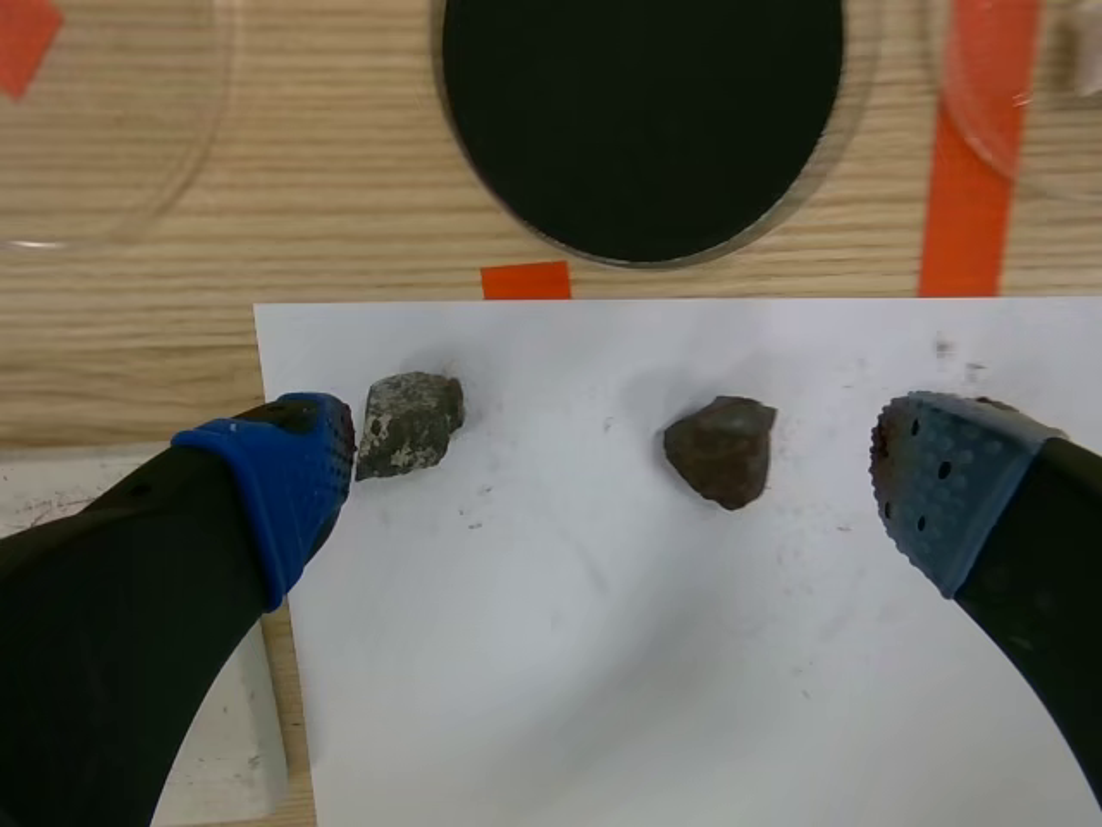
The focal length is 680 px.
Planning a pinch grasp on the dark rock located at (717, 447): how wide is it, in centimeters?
about 2.3 cm
